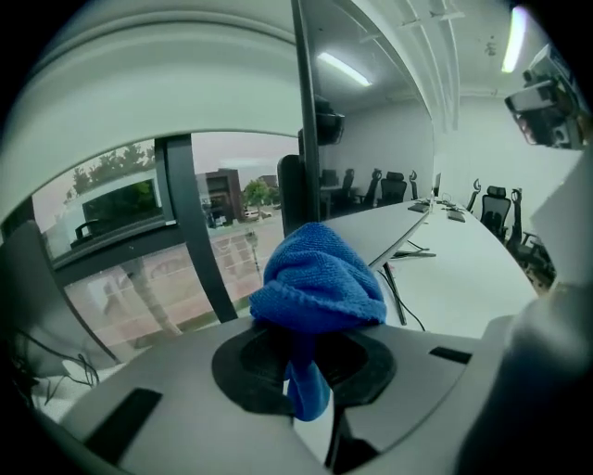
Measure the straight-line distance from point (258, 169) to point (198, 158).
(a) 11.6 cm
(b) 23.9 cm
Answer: (b) 23.9 cm
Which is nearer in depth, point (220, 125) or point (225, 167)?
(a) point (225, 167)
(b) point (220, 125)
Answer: (b) point (220, 125)
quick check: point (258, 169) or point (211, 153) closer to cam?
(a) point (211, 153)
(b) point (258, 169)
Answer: (a) point (211, 153)
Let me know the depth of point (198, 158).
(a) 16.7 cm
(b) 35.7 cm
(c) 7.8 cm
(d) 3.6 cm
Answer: (b) 35.7 cm
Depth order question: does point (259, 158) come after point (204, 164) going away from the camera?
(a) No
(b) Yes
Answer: (b) Yes
